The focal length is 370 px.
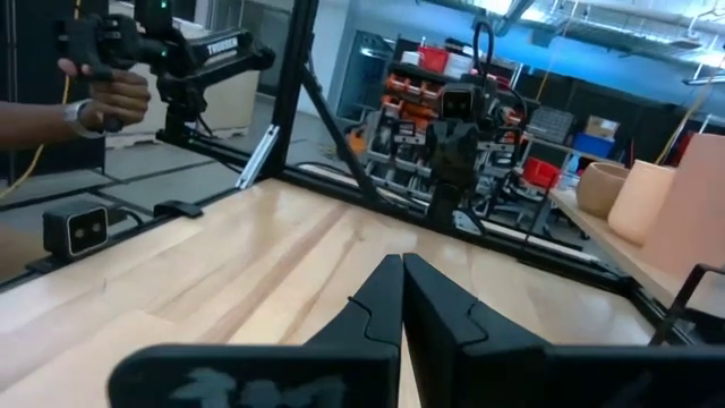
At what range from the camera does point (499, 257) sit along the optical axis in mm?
686

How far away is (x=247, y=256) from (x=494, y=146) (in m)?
0.369

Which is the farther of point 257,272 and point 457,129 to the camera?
point 457,129

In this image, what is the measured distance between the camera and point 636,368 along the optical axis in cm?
3.5

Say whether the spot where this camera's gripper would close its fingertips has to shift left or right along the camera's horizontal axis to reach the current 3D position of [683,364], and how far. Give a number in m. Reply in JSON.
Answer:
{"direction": "right", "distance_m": 0.020}

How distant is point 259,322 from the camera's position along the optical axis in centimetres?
35.3

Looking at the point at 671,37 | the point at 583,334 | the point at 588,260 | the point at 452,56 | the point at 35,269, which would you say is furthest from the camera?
the point at 671,37

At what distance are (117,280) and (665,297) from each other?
49.2 cm

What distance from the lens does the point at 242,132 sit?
4.265m

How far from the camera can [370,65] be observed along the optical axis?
4.881m

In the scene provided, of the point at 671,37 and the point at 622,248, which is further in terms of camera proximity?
the point at 671,37

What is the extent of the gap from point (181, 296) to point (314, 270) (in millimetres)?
162

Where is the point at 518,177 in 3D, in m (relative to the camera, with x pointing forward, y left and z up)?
(2.316, -0.977, 0.183)

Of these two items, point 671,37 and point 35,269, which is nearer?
point 35,269

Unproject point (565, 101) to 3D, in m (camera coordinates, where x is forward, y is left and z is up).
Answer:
(3.963, -2.198, 1.142)

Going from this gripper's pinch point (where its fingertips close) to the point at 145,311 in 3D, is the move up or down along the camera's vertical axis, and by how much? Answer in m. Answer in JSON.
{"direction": "down", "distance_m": 0.076}

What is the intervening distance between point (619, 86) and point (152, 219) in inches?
195.17

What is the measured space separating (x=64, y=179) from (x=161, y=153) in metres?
1.015

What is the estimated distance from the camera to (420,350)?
8.1 centimetres

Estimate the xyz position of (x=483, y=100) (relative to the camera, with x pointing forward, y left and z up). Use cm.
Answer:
(54.4, -17.7, 15.8)

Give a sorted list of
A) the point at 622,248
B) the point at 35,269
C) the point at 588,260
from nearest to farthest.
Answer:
the point at 35,269, the point at 622,248, the point at 588,260

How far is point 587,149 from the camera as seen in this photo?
12.498ft

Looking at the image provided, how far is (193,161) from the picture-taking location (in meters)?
3.311

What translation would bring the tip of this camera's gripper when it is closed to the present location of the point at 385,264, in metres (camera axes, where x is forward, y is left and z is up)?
(-0.013, 0.005, 0.003)

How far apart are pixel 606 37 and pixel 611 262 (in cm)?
455.6

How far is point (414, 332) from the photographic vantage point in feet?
0.282

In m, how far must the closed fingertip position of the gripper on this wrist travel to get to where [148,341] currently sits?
0.280
